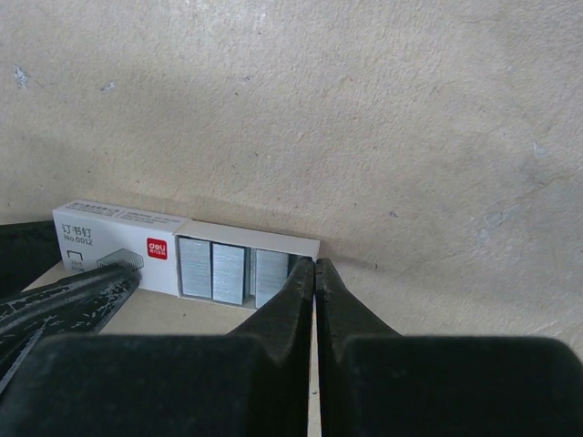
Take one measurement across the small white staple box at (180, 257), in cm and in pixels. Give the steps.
Physical span ~ 3.2 cm
Opposite edges: (174, 295), (187, 219)
Span in pixels = sqrt((187 - 174)**2 + (295 - 219)**2) = 77 px
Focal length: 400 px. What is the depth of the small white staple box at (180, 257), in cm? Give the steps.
Distance = focal length * physical span / span in pixels = 400 * 3.2 / 77 = 16.6 cm
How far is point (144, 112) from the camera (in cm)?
14.8
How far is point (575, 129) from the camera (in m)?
0.125
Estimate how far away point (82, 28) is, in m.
0.139
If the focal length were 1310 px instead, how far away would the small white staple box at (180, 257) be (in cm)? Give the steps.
Distance = focal length * physical span / span in pixels = 1310 * 3.2 / 77 = 54.4 cm
